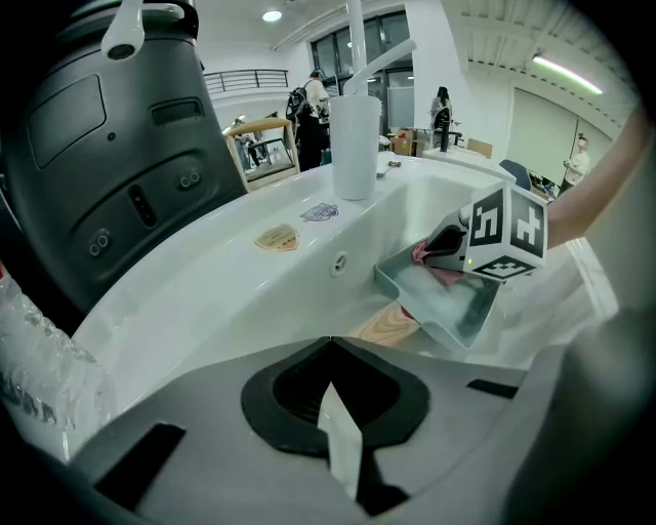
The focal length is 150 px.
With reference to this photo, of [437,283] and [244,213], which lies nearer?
[244,213]

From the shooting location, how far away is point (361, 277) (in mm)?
199

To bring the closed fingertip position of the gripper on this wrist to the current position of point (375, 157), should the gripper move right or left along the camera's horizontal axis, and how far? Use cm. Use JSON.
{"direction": "right", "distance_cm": 4.6}

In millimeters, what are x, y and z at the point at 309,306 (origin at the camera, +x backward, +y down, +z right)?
(-139, 41, -19)

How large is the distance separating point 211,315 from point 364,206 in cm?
17.5

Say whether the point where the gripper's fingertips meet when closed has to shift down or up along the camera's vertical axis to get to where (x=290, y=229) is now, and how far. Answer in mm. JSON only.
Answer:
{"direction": "up", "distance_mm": 85}

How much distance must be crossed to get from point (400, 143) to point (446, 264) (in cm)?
434.5

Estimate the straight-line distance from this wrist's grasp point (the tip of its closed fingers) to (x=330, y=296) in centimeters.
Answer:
5.3

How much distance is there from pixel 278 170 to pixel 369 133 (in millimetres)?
886

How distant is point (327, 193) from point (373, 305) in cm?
16.9

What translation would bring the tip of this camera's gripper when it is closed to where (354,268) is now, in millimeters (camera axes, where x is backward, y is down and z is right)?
(-68, -46, 21)

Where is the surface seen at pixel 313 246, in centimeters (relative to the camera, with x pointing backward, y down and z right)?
(-12.7, -1.3, -1.3)

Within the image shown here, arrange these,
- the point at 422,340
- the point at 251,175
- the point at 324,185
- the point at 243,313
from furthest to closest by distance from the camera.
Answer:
1. the point at 251,175
2. the point at 324,185
3. the point at 422,340
4. the point at 243,313

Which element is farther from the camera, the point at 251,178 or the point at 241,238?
the point at 251,178

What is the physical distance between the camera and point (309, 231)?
5.54 inches

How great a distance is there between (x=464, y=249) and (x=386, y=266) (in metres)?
0.12

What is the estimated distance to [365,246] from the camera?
0.599 feet

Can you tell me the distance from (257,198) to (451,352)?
0.28 metres

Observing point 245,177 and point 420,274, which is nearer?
point 420,274

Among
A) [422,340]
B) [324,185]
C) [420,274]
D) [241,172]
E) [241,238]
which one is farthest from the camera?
[241,172]

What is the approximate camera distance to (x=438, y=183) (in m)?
0.25

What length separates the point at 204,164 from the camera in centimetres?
27.1

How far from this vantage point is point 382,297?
0.22 metres

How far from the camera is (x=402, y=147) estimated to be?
10.004 ft

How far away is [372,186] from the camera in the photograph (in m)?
0.18

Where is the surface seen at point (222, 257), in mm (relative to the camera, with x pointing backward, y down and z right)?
(-121, -4, -94)

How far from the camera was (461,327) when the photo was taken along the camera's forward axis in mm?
168
